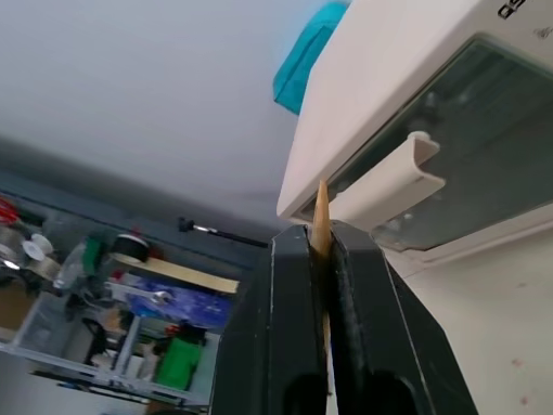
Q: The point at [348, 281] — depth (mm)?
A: 70 mm.
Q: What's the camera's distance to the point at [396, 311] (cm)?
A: 6.5 cm.
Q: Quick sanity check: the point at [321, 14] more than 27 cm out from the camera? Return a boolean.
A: True
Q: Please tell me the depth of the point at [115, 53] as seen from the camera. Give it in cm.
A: 88.9 cm.
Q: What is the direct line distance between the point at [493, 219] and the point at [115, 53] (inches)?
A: 32.3 in.
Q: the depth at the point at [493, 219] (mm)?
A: 331 mm.
